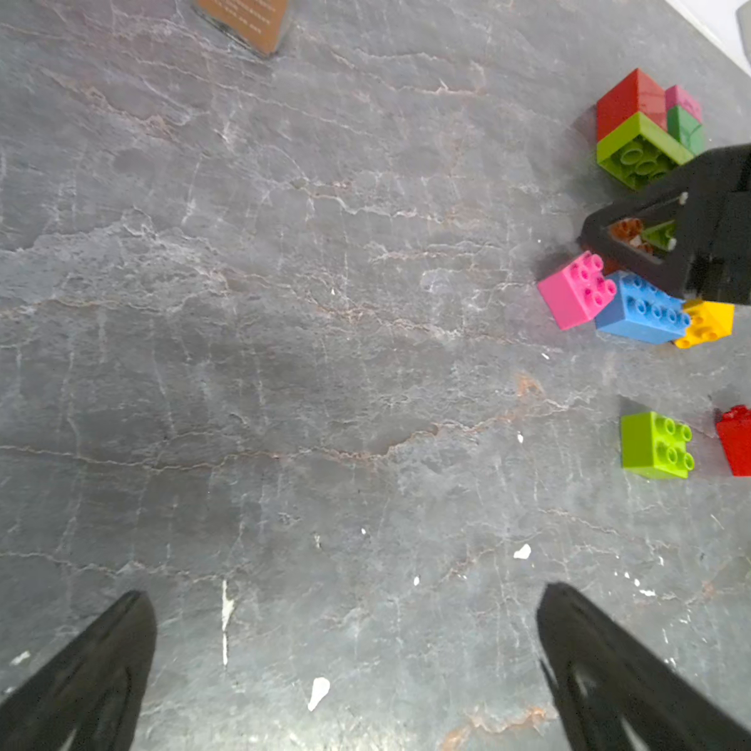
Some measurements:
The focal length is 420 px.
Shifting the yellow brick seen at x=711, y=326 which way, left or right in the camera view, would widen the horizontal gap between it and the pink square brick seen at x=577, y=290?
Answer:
right
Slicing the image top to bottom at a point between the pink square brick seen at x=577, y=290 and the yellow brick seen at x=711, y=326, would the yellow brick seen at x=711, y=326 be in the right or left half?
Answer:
right
